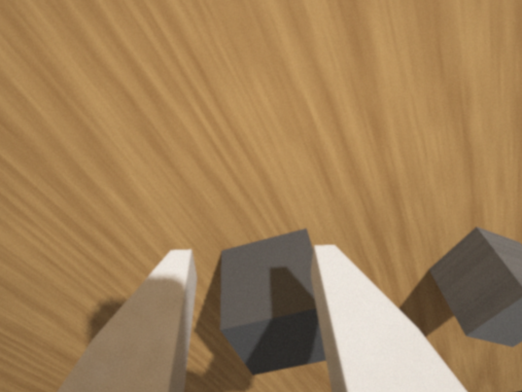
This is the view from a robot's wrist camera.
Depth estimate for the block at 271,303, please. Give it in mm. 155 mm
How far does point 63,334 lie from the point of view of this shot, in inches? 8.9 in
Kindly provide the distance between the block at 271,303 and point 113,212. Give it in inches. 3.3 in
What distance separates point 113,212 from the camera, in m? 0.167 m
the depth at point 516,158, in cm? 16.4 cm
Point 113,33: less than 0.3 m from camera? yes
